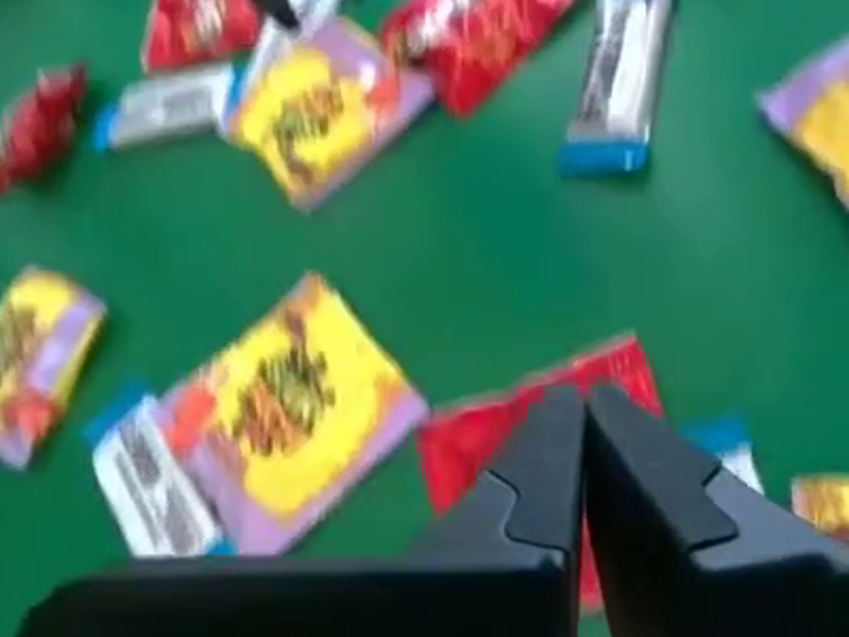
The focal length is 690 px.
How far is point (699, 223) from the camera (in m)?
0.237
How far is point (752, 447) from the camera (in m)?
0.202
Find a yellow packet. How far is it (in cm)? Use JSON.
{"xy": [5, 405], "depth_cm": 29.9}
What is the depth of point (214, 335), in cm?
28.5
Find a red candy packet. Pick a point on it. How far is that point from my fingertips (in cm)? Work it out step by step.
Where the fingertips would meet: pixel (590, 413), depth ≈ 10.9 cm
Red candy packet: pixel (37, 123), depth ≈ 35.9 cm
Forward = object depth − fingertip depth = 35.9 − 10.9 = 25.0 cm
Right of the fingertips ≈ -26.6 cm
Down from the fingertips ≈ -10.9 cm
Distance = √(forward² + right² + down²) = √(25.0² + (-26.6)² + (-10.9)²) = 38.1 cm
